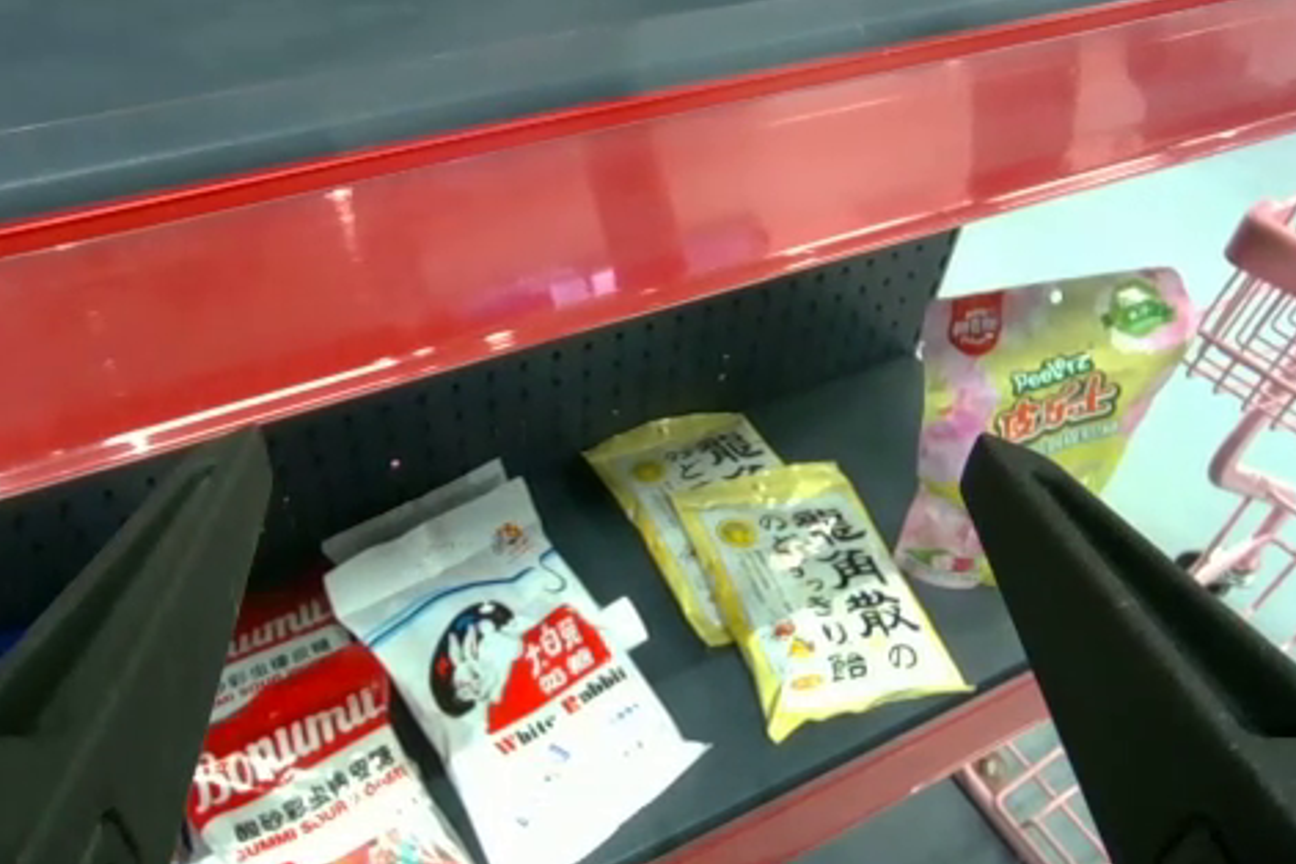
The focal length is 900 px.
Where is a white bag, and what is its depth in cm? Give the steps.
Position in the image: (491, 636)
Endpoints: (431, 522), (612, 830)
Apparent size = √((612 − 431)² + (830 − 522)²) = 357 px
Actual size ≈ 21.4 cm
Distance = focal length × actual size / apparent size = 900 × 21.4 / 357 = 53.9 cm
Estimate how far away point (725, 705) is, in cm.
55.2
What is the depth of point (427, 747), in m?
0.52
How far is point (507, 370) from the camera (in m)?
0.61
